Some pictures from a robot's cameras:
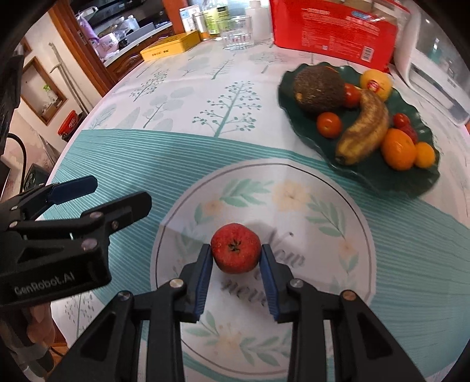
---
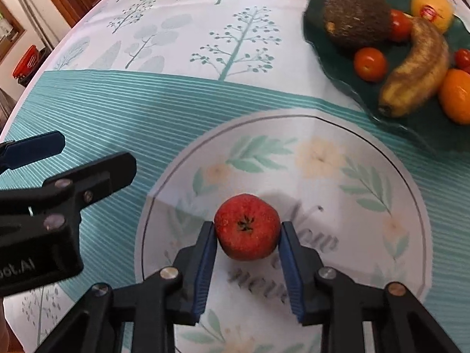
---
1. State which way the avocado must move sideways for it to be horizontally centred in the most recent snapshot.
Left
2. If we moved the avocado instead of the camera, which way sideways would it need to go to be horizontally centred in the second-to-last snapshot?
Left
